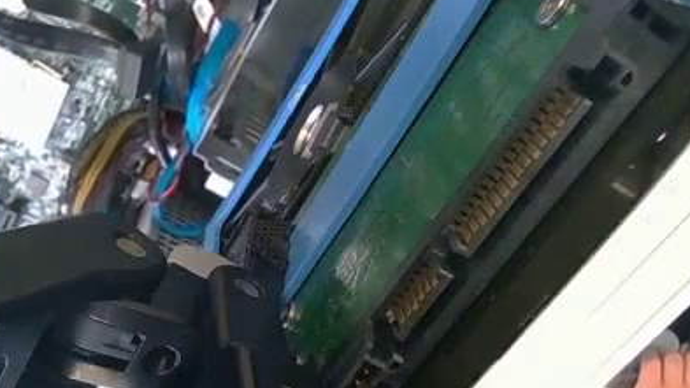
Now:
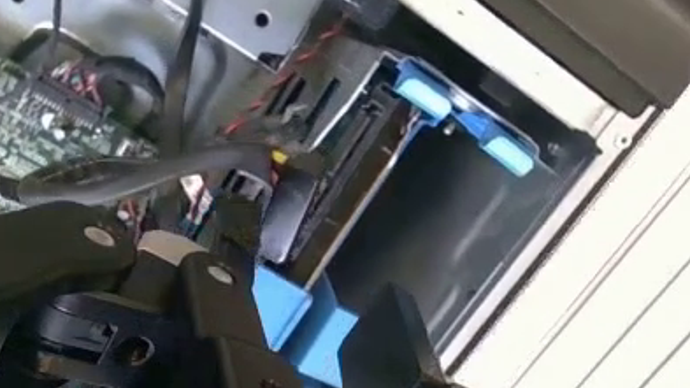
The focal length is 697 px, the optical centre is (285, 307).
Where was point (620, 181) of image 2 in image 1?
hidden
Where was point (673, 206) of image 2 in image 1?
out of view
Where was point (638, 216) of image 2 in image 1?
hidden
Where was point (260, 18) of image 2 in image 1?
out of view
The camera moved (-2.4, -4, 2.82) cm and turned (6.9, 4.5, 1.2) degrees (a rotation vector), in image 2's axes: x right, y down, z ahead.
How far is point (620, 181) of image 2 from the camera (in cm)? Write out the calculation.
In image 1: hidden, so can't triangulate
Depth by eye ~ 38.6 cm
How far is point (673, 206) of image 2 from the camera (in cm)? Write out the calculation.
In image 1: out of view, so can't triangulate
Depth by eye ~ 39.5 cm
